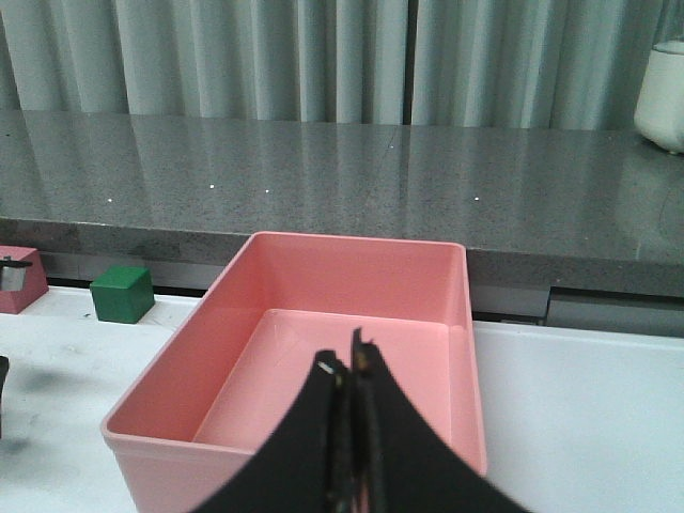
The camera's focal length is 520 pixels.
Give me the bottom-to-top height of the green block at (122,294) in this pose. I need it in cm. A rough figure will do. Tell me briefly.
It's 5 cm tall.
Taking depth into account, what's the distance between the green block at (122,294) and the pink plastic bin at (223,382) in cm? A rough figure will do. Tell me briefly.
Best guess: 18 cm.
